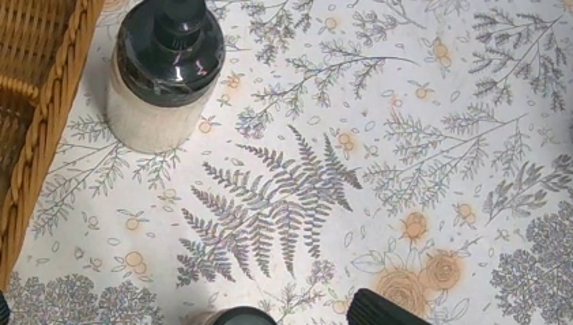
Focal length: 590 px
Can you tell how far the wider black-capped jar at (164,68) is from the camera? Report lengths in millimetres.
Approx. 303 millimeters.
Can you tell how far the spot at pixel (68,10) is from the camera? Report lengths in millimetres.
Approx. 400 millimeters.
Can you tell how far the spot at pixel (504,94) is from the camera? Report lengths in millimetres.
Approx. 516 millimeters.
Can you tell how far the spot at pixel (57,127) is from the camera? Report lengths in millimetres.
Approx. 328 millimeters.
